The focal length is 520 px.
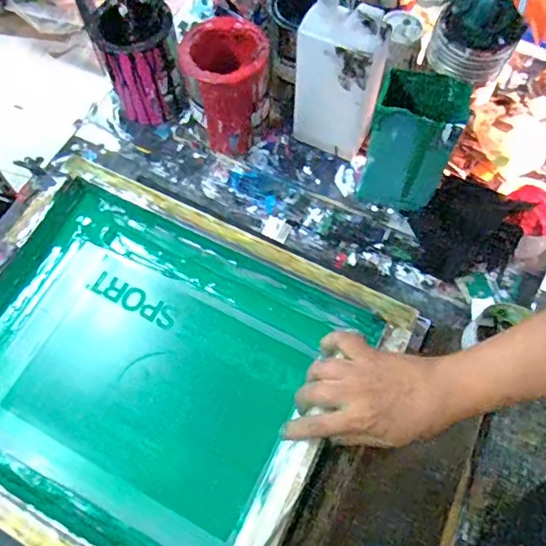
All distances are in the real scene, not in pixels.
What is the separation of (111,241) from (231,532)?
38.4 cm

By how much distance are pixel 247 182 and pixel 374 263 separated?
0.693 feet

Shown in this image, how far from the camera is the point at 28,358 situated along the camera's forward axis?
0.653 meters

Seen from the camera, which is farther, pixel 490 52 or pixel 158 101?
pixel 158 101

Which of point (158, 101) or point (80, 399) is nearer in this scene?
point (80, 399)

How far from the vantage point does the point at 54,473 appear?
1.934ft

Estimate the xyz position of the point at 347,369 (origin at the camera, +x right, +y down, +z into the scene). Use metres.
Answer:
(0.070, 0.090, 0.497)

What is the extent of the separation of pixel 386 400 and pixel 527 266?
0.329m

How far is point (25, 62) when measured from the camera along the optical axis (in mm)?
1960

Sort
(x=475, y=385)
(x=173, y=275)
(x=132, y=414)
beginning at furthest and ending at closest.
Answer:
(x=173, y=275), (x=132, y=414), (x=475, y=385)

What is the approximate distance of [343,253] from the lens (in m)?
0.694

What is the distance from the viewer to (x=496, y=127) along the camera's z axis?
2.229 feet

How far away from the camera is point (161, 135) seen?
2.537ft

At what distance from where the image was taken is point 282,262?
2.108 feet

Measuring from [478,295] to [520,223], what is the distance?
10.9 centimetres

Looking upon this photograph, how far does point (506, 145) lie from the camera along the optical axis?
0.691 meters

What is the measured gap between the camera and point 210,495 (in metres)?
0.585

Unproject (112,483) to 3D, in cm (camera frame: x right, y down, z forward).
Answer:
(-17.7, 23.2, 58.9)

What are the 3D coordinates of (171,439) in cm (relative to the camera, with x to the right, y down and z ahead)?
(-11.6, 18.9, 60.8)

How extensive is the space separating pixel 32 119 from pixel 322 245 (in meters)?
1.627

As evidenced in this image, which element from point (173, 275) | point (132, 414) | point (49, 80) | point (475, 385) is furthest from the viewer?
point (49, 80)

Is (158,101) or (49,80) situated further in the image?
(49,80)

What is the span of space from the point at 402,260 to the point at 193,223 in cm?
27.6
